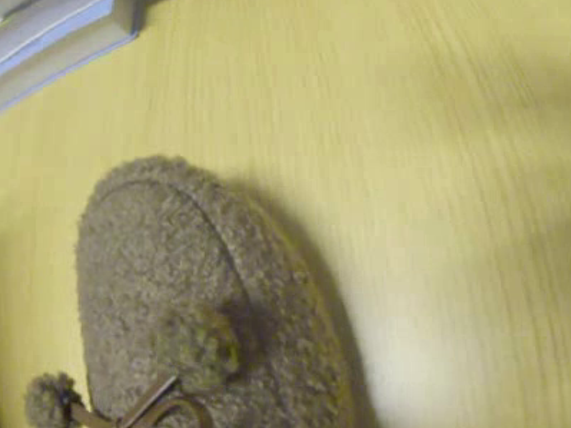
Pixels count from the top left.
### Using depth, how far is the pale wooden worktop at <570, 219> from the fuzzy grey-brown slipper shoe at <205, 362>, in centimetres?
14

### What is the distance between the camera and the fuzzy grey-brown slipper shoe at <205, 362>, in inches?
4

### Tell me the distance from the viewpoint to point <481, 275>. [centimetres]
16

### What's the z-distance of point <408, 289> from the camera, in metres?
0.17

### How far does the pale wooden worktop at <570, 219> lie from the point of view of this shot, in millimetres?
157

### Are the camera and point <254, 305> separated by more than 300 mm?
no

